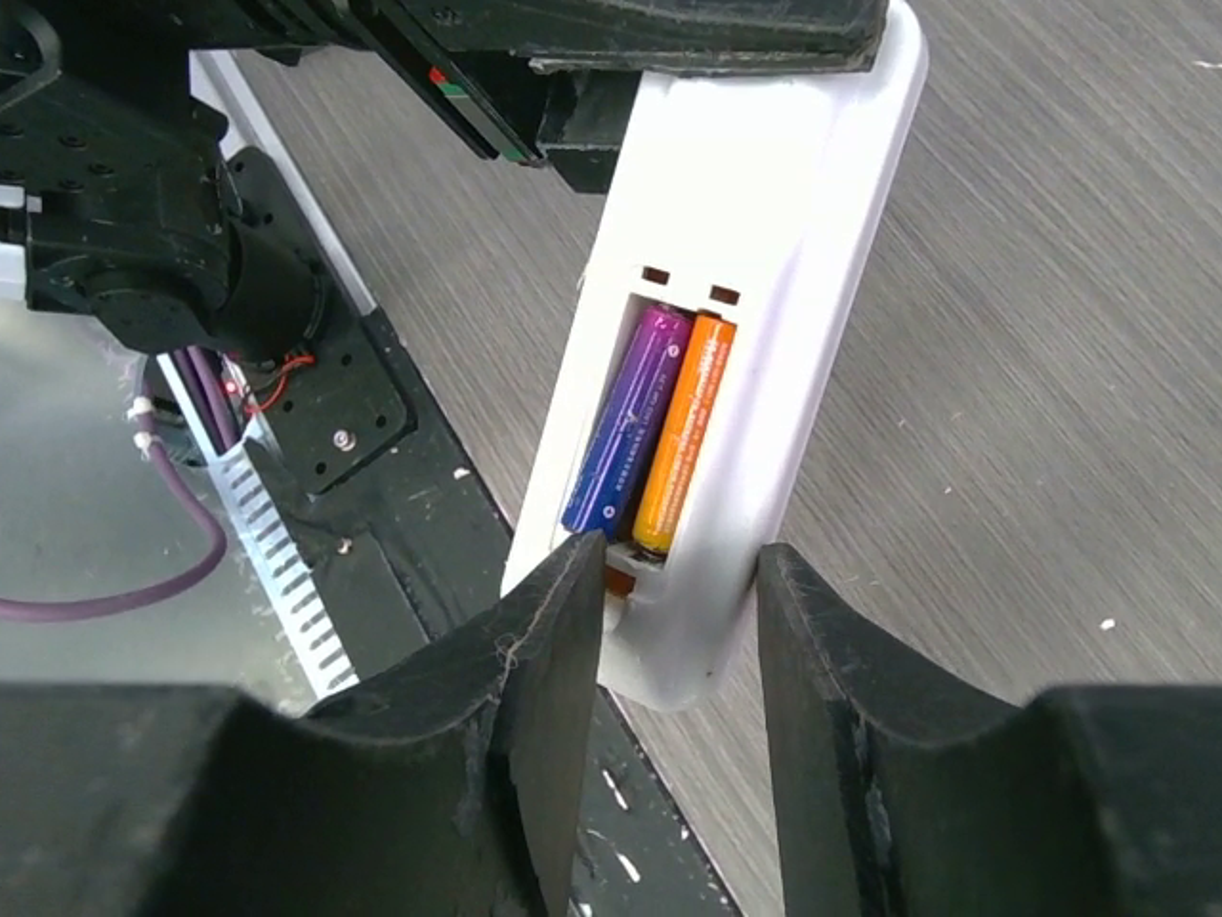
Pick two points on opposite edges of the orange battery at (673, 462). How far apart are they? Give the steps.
Actual span ≈ 4.3 cm
Endpoints: (647, 551), (717, 320)
Span in the image = √((717 − 647)² + (551 − 320)²) = 241 px
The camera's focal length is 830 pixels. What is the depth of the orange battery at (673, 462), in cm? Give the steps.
Depth = focal length × actual span ÷ span in the image = 830 × 4.3 ÷ 241 = 14.8 cm
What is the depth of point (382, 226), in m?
0.439
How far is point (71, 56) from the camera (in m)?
0.209
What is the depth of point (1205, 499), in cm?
32.4
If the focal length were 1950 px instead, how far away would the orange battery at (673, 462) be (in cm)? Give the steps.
Depth = focal length × actual span ÷ span in the image = 1950 × 4.3 ÷ 241 = 34.8 cm
